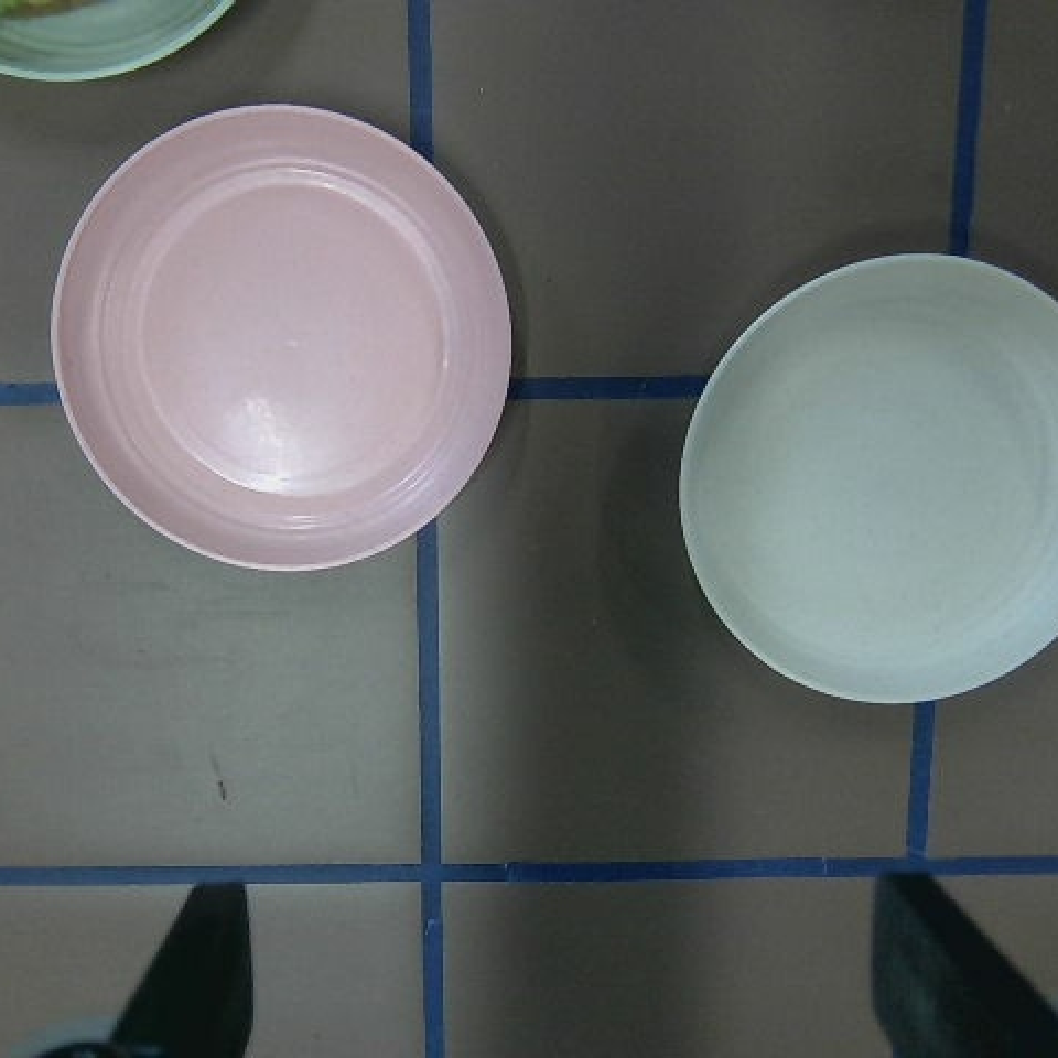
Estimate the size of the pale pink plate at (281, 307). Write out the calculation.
Physical size: about 20.1 cm
Edges: (281, 106), (281, 567)
Size in pixels = 567 - 106 = 461 px
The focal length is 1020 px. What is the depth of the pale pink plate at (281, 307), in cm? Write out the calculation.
Depth = focal length * physical size / size in pixels = 1020 * 20.1 / 461 = 44.5 cm
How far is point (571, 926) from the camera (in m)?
0.52
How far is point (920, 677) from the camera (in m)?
0.48
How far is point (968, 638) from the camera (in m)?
0.48
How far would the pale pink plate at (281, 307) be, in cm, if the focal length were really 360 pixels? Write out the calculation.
Depth = focal length * physical size / size in pixels = 360 * 20.1 / 461 = 15.7 cm
